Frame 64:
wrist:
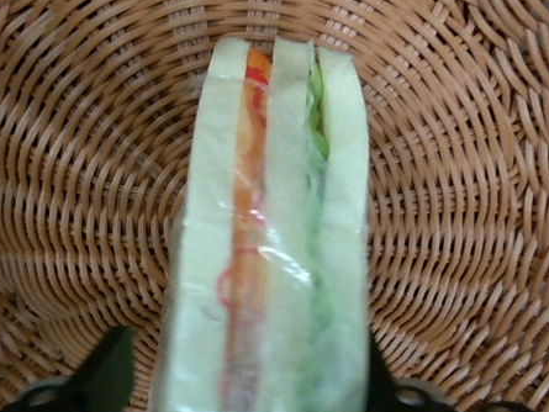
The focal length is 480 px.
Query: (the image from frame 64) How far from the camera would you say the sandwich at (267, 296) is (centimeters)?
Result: 11.3 cm.
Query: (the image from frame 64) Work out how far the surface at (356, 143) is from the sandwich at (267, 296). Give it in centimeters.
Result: 5.2 cm.
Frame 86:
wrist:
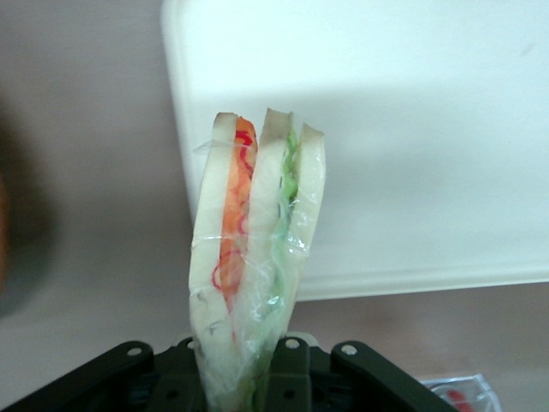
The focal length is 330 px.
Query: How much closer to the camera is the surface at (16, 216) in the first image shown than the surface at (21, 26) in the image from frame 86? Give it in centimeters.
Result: 3.2 cm.
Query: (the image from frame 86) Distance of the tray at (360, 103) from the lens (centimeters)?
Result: 25.7 cm.
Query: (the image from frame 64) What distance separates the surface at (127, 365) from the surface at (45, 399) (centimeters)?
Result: 4.2 cm.
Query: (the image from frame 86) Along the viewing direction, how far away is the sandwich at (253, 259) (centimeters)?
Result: 12.2 cm.
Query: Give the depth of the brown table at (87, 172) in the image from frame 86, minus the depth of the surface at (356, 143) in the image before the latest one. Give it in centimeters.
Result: 12.6 cm.
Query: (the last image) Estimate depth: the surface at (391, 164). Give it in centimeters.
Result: 28.0 cm.
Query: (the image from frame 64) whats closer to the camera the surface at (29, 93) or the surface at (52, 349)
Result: The surface at (29, 93).
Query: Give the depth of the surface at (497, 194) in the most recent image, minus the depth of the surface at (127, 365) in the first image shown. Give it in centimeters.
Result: 14.6 cm.
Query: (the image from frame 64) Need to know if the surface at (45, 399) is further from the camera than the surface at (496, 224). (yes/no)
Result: No.
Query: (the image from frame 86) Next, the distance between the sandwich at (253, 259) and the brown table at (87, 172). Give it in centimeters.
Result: 20.5 cm.
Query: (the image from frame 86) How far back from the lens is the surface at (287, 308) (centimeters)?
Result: 12.3 cm.
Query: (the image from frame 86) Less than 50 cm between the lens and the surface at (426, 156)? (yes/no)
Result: Yes.
